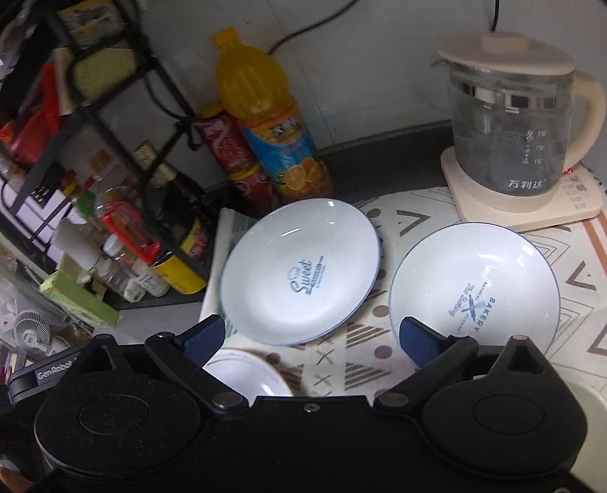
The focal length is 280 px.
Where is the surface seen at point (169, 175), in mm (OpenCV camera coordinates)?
(-202, -107, 356)

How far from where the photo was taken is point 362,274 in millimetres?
295

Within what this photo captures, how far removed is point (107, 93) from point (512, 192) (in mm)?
455

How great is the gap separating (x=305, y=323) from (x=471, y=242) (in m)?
0.203

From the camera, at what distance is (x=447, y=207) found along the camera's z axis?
1.066ft

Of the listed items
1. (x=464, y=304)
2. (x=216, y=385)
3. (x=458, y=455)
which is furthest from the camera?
(x=464, y=304)

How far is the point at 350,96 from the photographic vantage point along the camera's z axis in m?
0.357

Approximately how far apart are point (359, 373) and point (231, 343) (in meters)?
0.164

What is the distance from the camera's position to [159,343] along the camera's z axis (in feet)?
0.255

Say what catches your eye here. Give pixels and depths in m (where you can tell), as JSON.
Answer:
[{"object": "Sweet plate", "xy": [299, 269], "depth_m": 0.357}, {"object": "green bowl", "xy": [592, 409]}, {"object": "orange juice bottle", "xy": [266, 125], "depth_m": 0.302}, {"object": "patterned cloth", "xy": [417, 223], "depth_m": 0.327}, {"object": "flower plate", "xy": [247, 373], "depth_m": 0.279}, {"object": "glass kettle", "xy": [512, 125]}]

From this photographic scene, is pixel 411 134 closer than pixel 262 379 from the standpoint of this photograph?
No

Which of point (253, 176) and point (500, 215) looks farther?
point (253, 176)

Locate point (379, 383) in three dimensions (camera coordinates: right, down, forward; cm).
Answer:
(6.4, 12.6, 24.0)

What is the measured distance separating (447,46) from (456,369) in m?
0.291

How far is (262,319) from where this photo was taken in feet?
1.071

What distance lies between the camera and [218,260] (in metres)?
0.357

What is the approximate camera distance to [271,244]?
379 mm

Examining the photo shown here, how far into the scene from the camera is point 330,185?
40.4cm
